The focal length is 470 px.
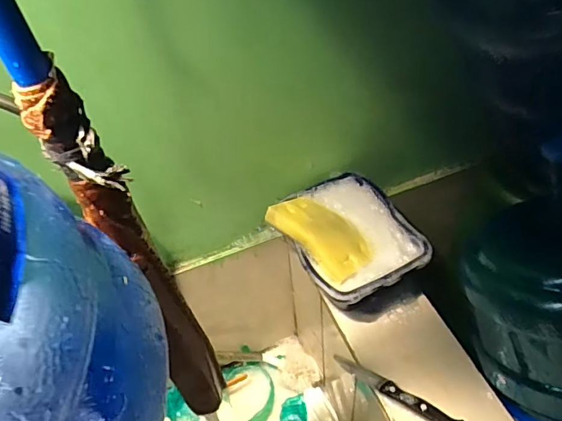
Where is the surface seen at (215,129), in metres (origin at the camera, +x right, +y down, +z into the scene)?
(-0.090, -0.111, 0.650)

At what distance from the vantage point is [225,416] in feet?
3.224

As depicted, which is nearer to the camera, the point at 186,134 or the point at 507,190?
the point at 186,134

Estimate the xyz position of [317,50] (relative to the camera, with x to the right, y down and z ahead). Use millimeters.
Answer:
(49, -212, 631)

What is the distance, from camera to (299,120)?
68.6 centimetres

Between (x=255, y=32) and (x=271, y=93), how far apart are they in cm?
8.7

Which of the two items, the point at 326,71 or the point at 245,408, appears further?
the point at 245,408

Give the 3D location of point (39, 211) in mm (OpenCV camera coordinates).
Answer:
(-112, 0, 217)

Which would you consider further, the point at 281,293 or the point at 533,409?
the point at 281,293

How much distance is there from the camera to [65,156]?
0.277 meters

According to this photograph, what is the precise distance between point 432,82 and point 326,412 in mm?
625

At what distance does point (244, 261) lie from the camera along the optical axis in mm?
1044

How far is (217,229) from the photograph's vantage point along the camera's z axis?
0.746 metres

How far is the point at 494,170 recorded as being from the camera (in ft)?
2.497

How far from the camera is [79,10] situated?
0.449 metres

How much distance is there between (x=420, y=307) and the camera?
26.99 inches

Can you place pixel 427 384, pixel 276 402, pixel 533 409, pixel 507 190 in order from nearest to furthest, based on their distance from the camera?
pixel 533 409 < pixel 427 384 < pixel 507 190 < pixel 276 402

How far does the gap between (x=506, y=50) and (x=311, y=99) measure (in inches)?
9.85

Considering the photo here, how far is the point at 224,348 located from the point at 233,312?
8.5cm

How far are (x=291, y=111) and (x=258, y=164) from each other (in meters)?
0.092

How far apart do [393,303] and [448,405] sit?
15.3cm

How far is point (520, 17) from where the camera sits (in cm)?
49.7

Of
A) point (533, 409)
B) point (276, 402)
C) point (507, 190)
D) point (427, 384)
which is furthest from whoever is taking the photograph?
point (276, 402)
